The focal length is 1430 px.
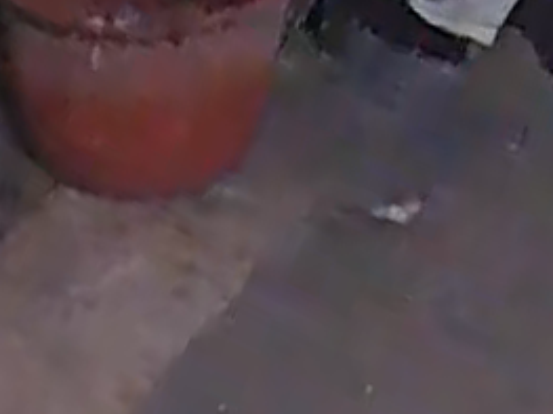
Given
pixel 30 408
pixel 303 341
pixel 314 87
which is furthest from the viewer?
pixel 314 87

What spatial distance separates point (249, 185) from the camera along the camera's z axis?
1.500 m

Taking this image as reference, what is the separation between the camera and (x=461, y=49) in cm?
166.6

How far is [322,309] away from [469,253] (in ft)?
0.564

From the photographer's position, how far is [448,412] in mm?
1385

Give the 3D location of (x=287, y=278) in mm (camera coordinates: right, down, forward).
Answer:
(10, 73, 1473)

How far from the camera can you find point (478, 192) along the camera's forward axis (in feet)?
5.029

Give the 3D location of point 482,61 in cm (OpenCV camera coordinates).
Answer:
(23.4, -16.5, 166.3)

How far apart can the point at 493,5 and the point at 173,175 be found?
0.422 m

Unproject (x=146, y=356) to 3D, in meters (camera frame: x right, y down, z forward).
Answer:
(-0.120, 0.138, 1.317)

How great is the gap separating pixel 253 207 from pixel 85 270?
204 millimetres

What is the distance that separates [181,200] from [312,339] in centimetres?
19.2

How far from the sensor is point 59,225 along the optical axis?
1395 millimetres

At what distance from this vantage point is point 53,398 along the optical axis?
4.212ft

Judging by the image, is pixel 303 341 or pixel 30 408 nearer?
pixel 30 408

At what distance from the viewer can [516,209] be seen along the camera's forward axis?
1525 millimetres

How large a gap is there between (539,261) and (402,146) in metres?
0.198

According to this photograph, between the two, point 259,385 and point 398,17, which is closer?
point 259,385

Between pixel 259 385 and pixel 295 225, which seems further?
pixel 295 225

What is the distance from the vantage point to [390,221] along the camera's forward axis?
5.011ft

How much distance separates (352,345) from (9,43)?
1.532 ft

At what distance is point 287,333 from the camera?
141.4 cm

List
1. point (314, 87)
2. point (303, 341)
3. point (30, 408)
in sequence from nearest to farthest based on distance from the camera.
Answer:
1. point (30, 408)
2. point (303, 341)
3. point (314, 87)
